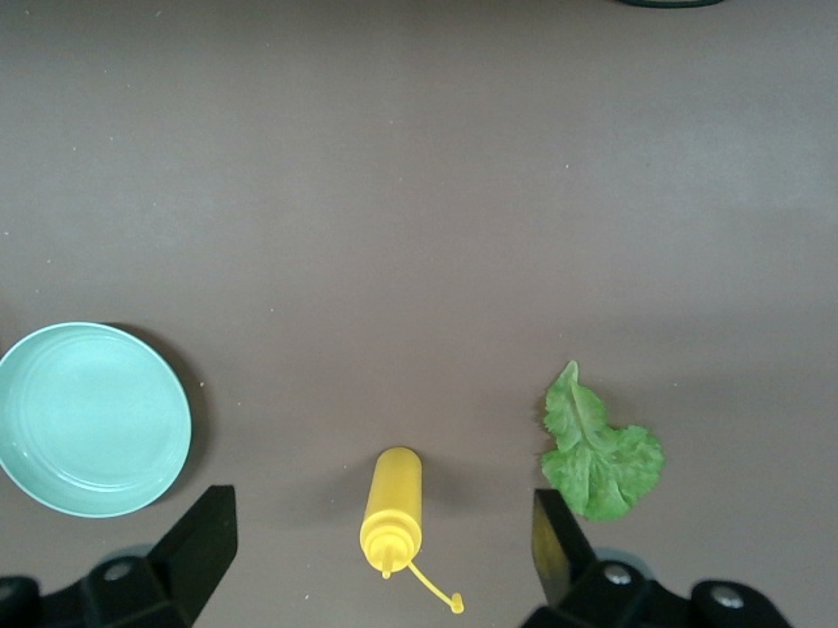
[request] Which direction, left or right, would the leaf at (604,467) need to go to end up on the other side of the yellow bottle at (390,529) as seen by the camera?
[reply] left
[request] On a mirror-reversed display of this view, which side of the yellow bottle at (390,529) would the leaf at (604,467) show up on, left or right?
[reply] left
